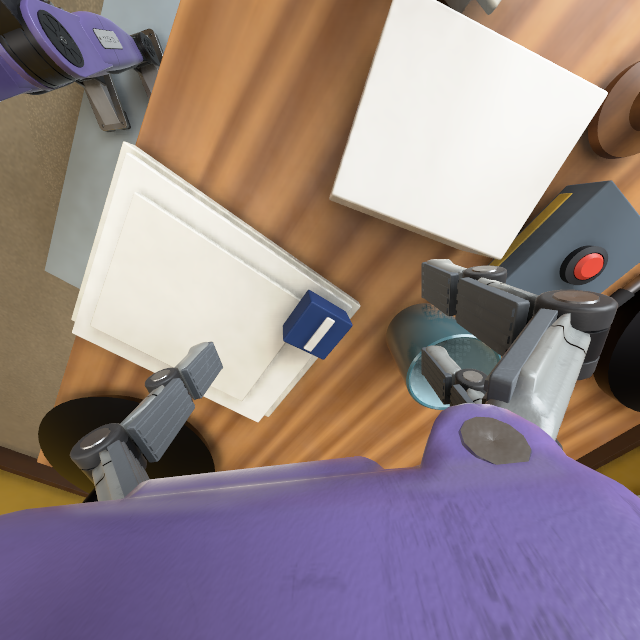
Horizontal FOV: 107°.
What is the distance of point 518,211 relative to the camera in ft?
0.62

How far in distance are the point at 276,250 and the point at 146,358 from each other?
0.22 meters

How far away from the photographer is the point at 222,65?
0.20 meters

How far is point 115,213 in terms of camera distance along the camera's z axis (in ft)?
0.75

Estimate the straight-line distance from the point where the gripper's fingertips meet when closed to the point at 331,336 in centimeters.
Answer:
10.2

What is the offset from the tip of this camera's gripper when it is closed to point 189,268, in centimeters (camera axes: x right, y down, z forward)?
(-13.5, -6.6, 9.8)

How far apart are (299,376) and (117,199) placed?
0.894 feet

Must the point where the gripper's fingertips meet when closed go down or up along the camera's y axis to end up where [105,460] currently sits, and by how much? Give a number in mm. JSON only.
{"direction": "down", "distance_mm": 33}

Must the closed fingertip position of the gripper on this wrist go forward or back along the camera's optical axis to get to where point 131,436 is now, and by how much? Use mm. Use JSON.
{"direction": "back", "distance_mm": 57}

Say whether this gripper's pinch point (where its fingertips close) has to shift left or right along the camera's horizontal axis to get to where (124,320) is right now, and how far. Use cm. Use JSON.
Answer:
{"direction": "left", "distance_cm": 22.4}

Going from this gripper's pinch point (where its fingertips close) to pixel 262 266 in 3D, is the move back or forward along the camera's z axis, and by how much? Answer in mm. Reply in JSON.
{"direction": "forward", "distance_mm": 104}

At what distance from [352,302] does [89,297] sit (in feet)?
0.99

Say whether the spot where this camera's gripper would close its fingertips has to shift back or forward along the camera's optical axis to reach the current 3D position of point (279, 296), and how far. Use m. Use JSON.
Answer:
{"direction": "forward", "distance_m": 0.111}

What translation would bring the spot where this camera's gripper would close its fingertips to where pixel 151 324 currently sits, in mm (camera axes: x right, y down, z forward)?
(-194, -7, 125)

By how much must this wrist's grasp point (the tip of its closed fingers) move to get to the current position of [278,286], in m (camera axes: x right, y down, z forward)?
(-0.043, -0.048, 0.106)

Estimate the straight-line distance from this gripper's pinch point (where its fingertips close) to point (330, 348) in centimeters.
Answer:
11.1

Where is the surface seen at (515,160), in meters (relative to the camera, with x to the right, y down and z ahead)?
(0.147, -0.120, 0.176)

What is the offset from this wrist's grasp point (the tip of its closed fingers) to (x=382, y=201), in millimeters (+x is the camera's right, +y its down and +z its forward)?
(52, -107, 41)

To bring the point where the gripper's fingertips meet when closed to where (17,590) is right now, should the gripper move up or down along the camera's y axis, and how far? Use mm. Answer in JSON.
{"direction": "down", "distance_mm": 16}

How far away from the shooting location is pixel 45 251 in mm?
1015
